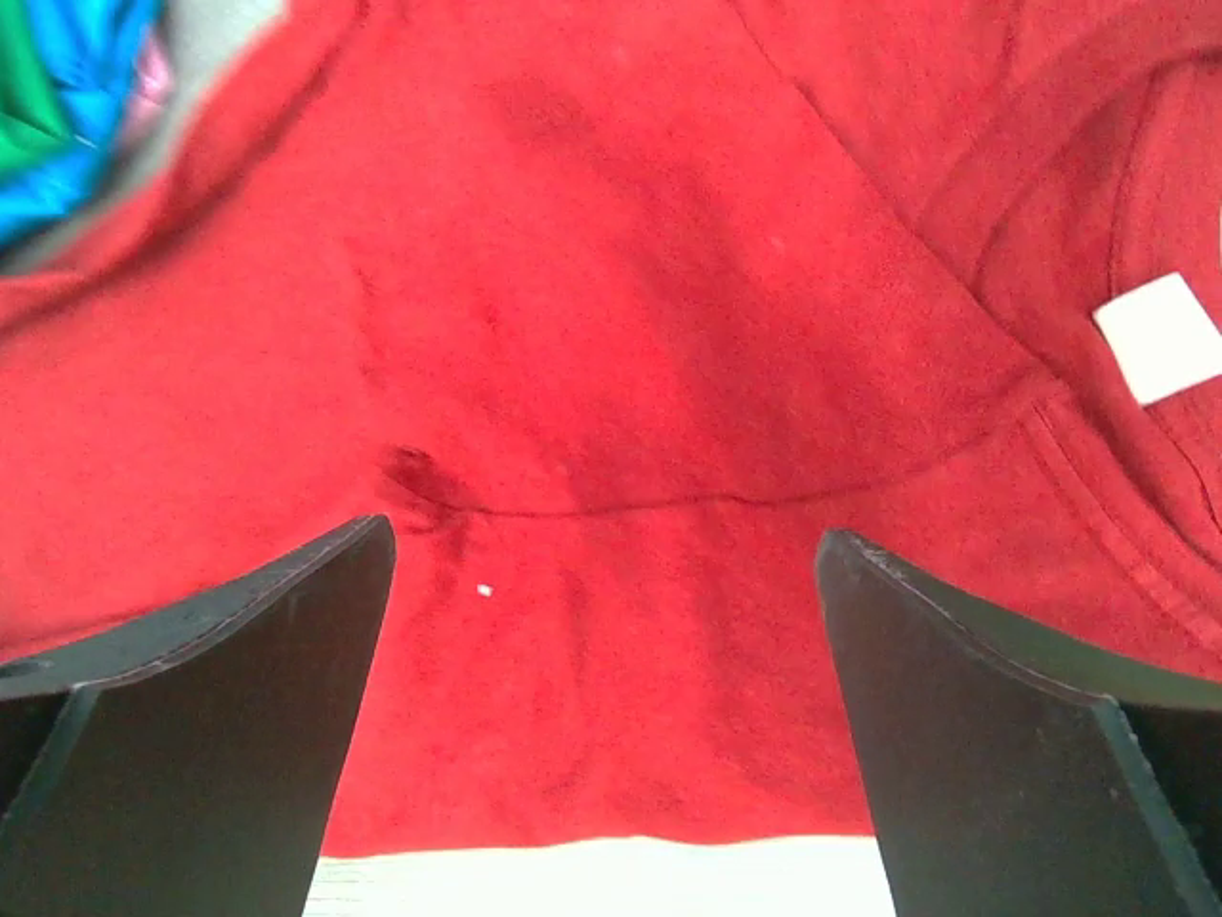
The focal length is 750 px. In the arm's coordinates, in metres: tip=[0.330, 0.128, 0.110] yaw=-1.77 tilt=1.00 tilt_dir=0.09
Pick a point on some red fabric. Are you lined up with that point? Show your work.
Red fabric: pixel (569, 291)
Spot straight below the gripper: (717, 534)
Offset right in the picture: about -0.050 m
Offset up in the picture: about 0.080 m
Picture right, in the arm's axes = (cos(yaw), sin(yaw)) = (cos(-1.77), sin(-1.77)) = (-0.198, -0.980)
Picture up, in the arm's axes = (-sin(yaw), cos(yaw)) = (0.980, -0.198)
Move = offset right * picture right + offset up * picture up = -0.050 * (-0.198, -0.980) + 0.080 * (0.980, -0.198) = (0.088, 0.033) m
Target = tip + move = (0.330, 0.128) + (0.088, 0.033) = (0.418, 0.161) m
Length of the move = sqrt(0.088^2 + 0.033^2) = 0.094 m
Lined up (within 0.02 m)? 0.094 >= 0.02, so no
